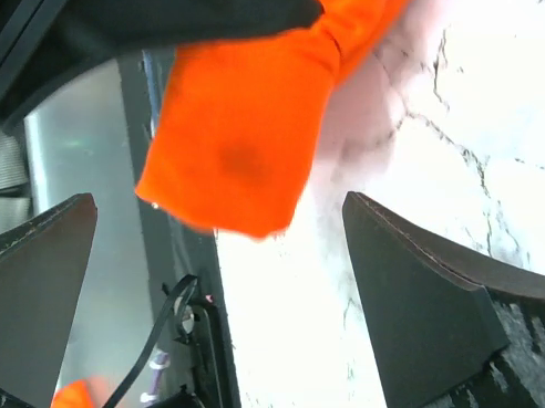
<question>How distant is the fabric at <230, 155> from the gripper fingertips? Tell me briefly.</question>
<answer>approx 2.7 cm</answer>
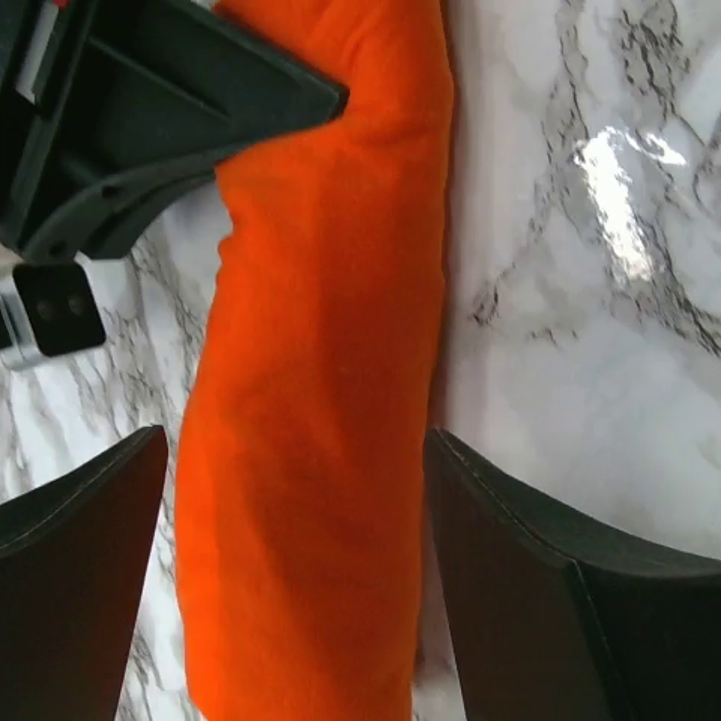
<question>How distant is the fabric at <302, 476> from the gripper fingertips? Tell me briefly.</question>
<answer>approx 1.6 cm</answer>
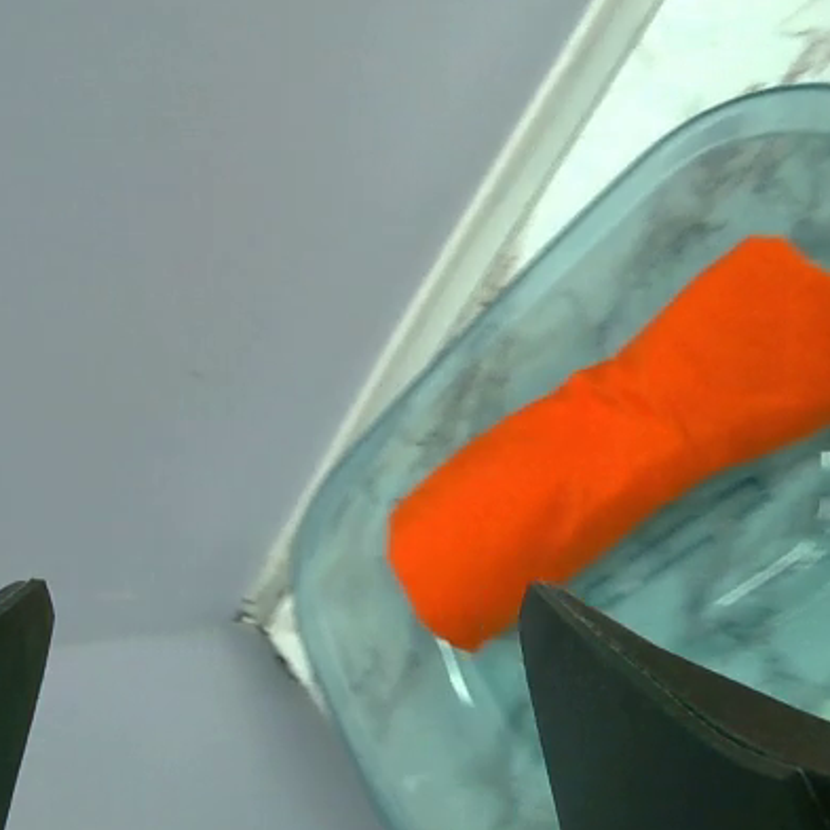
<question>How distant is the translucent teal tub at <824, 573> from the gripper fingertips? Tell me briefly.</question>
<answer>approx 30.9 cm</answer>
